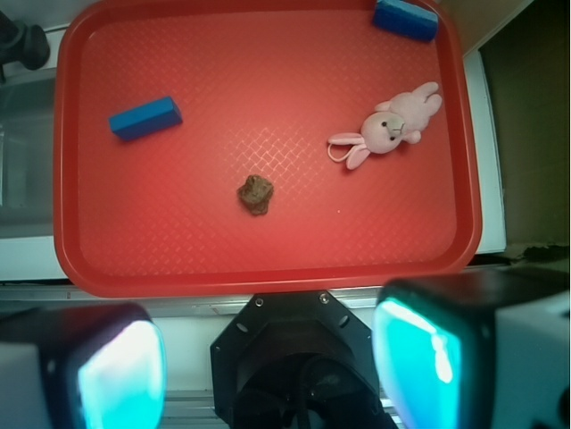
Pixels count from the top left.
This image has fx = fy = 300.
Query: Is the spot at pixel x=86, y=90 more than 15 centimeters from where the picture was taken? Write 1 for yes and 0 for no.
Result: 1
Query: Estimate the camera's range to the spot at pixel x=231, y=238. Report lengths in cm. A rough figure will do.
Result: 28 centimeters or so.
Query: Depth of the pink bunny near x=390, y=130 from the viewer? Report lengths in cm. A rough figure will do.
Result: Approximately 26 centimeters.
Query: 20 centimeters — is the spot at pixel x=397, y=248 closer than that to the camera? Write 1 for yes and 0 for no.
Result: 0
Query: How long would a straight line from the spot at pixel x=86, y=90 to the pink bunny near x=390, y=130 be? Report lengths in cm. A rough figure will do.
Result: Estimated: 30 centimeters.
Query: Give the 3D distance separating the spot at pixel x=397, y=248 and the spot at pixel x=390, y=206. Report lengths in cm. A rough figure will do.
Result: The distance is about 4 centimeters.
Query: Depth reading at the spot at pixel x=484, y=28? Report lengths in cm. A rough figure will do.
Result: It's about 26 centimeters away.
